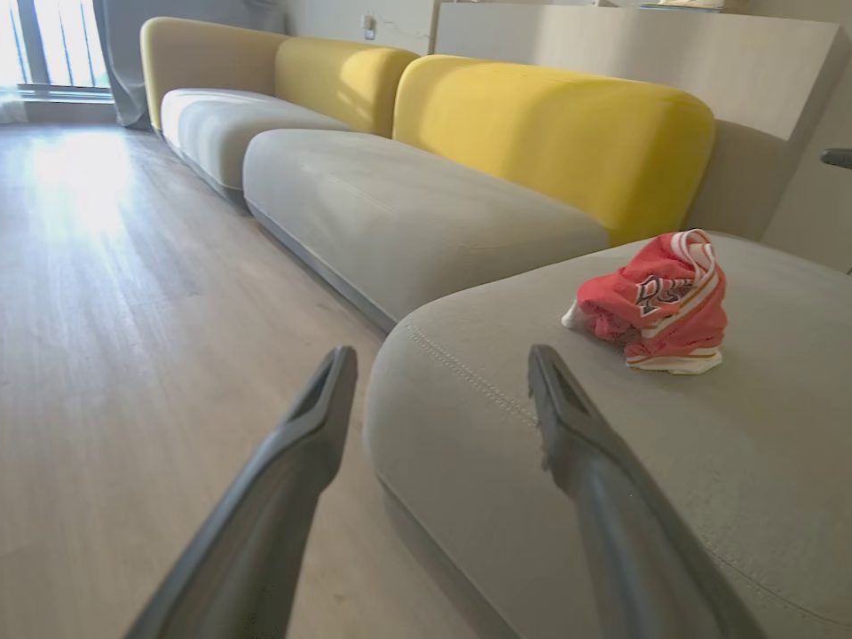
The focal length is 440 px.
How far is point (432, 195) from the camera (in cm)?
99.0
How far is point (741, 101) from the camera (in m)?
1.159
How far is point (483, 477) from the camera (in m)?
0.436
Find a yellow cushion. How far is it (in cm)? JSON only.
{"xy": [595, 138], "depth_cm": 113.8}
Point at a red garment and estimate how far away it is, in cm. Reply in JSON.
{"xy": [647, 307], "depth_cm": 41.3}
